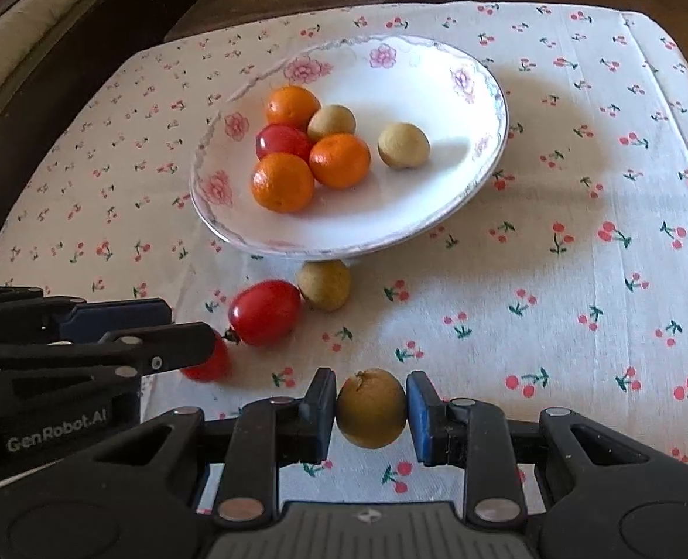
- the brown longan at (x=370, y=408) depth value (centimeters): 12.4
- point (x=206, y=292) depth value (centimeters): 24.6
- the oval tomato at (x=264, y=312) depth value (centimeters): 20.4
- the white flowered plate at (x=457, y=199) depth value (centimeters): 18.9
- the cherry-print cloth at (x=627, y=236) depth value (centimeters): 19.3
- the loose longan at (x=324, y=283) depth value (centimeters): 20.7
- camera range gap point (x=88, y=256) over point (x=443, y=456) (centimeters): 18.9
